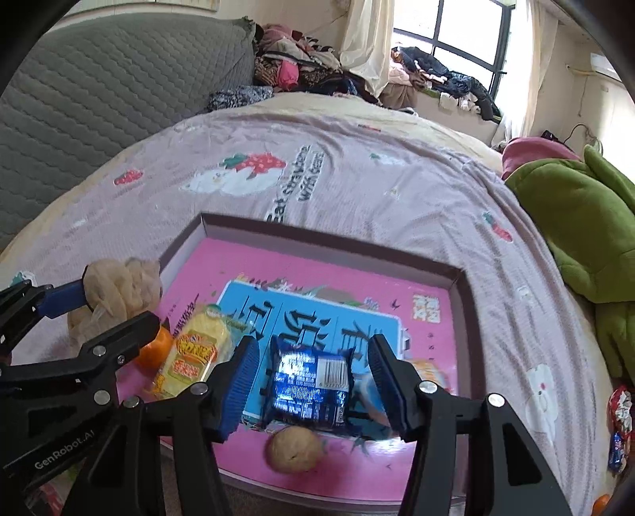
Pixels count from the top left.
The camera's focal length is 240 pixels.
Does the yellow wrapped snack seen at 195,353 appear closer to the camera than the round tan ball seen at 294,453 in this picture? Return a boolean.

false

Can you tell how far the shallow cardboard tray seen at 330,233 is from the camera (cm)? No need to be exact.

Approximately 24 cm.

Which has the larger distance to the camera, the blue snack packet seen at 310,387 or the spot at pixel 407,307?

It would be the spot at pixel 407,307.

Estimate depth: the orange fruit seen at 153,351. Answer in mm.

About 146 mm from the camera.

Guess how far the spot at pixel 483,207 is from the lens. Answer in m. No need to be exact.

0.37 m or so.

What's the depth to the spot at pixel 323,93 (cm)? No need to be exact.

Its depth is about 127 cm.

